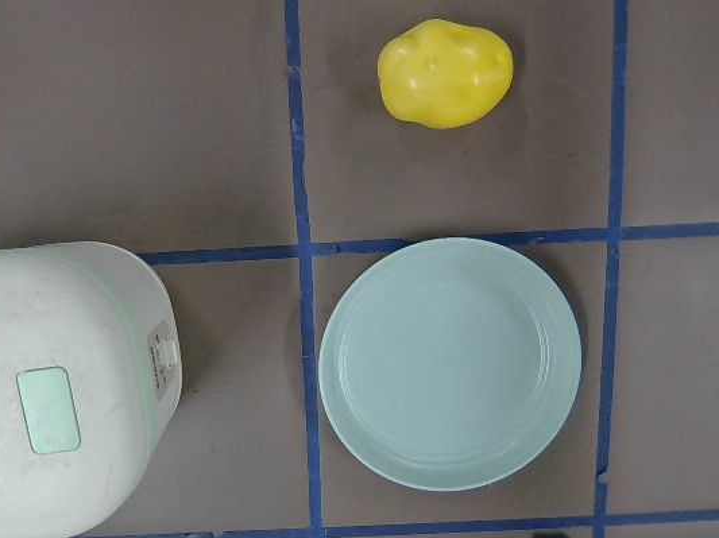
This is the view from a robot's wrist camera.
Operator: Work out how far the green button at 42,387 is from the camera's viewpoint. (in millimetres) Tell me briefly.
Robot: Looking through the camera, the green button at 42,387 is about 318 millimetres away.
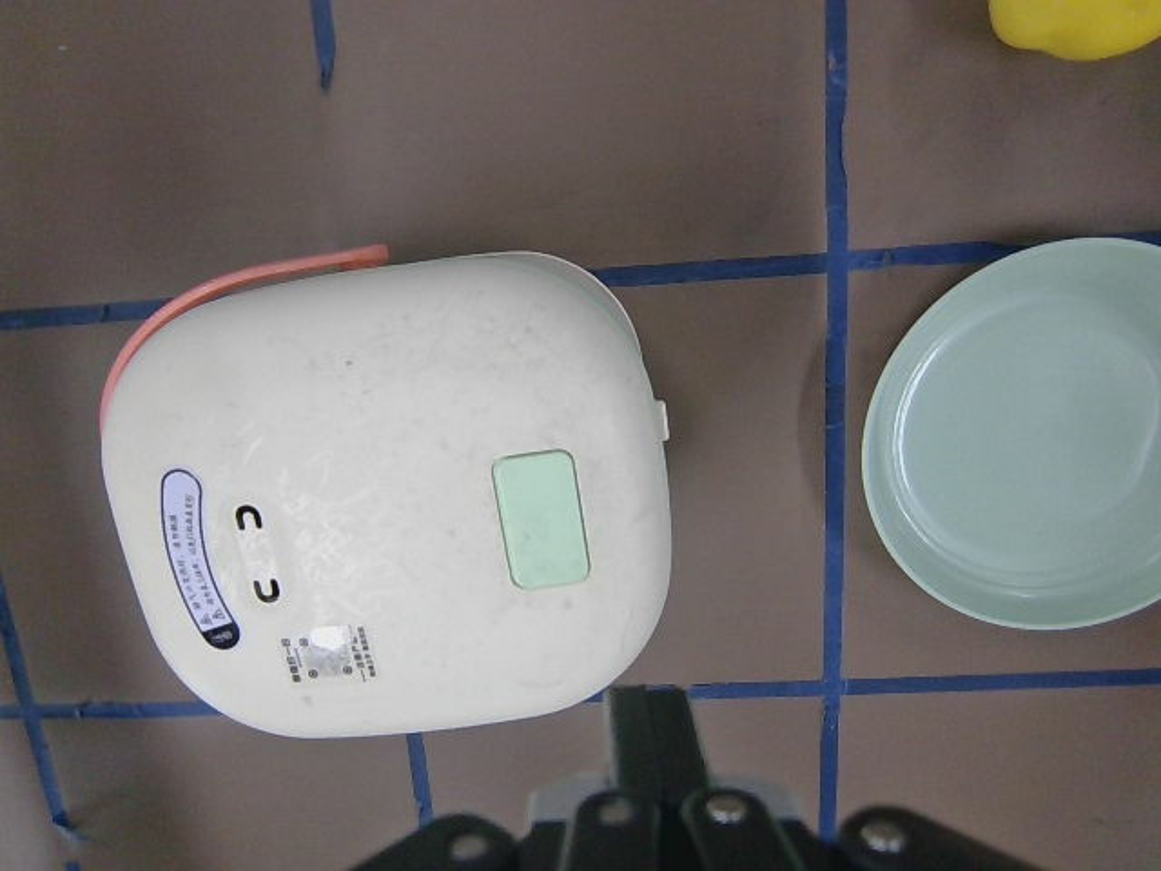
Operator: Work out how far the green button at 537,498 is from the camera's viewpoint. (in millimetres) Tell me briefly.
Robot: Looking through the camera, the green button at 537,498 is about 264 millimetres away.
